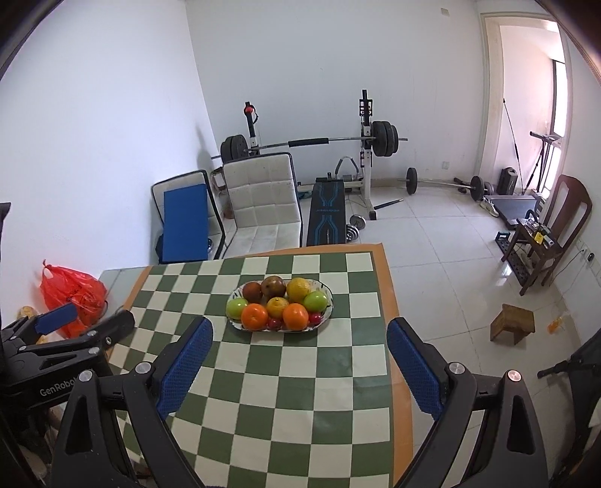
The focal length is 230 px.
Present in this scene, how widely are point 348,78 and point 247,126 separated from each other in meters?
1.110

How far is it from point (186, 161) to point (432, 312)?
2.121 meters

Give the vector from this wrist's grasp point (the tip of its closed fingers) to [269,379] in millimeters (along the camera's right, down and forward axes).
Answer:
(-64, 239, 329)

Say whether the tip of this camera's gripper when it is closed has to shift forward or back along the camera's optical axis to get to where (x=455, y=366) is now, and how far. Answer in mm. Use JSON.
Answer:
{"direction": "back", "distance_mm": 60}

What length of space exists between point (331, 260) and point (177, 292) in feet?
1.666

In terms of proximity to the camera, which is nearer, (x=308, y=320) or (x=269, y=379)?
(x=269, y=379)

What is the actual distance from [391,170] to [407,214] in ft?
2.032

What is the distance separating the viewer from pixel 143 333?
0.572 meters

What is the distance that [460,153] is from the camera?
2.020m

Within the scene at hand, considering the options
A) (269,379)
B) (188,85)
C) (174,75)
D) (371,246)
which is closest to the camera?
(269,379)

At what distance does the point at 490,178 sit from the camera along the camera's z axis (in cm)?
204.2

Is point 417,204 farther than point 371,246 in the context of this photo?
Yes

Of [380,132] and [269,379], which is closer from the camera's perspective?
[269,379]

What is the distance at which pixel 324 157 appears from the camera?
2.202 m

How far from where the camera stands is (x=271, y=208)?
4.360ft

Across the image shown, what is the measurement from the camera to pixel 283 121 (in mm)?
2004

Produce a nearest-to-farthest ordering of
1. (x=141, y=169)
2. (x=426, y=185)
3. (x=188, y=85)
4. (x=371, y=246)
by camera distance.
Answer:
(x=371, y=246)
(x=141, y=169)
(x=188, y=85)
(x=426, y=185)

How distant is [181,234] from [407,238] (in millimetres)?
1677

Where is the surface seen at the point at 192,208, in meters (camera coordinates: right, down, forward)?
(-0.602, -0.266, 1.198)

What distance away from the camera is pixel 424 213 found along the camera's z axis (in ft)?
6.538

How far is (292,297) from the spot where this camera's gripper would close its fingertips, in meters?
0.440

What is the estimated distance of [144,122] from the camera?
1058 mm

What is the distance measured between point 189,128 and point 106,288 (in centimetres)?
153.3

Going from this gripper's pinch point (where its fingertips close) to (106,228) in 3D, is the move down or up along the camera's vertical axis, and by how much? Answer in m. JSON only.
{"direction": "up", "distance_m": 0.171}

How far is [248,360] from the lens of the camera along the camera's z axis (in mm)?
498

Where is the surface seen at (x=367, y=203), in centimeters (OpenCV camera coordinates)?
(67.4, -50.2, 215.4)

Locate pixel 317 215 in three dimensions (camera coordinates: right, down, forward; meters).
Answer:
(0.154, -0.318, 1.848)
